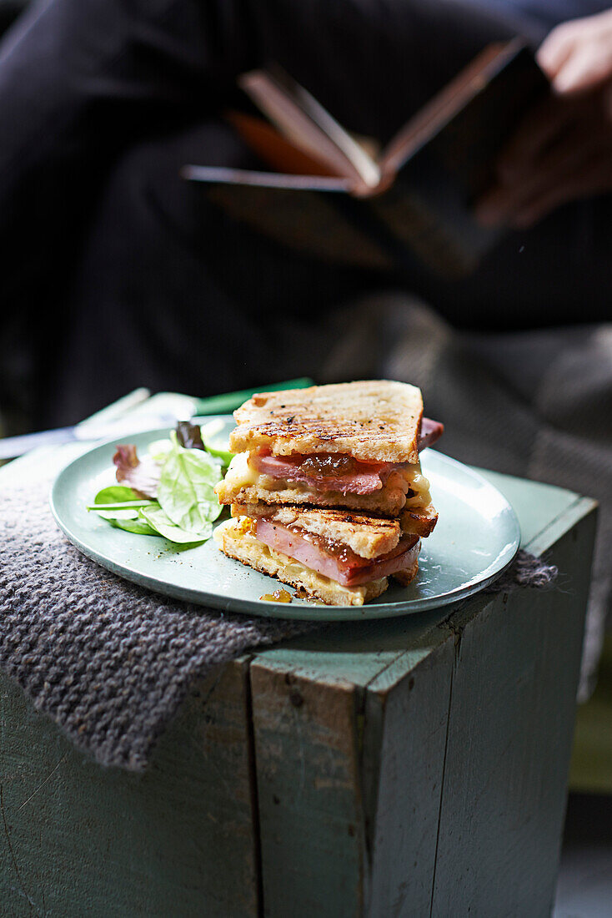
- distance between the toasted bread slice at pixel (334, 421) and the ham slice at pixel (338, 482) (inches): 2.3
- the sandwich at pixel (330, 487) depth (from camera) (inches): 23.1
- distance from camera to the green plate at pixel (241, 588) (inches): 22.5
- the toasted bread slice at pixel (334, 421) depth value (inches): 24.8
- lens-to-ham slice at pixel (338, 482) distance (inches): 23.0
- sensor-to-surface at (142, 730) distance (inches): 20.8
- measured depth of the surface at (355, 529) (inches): 22.1
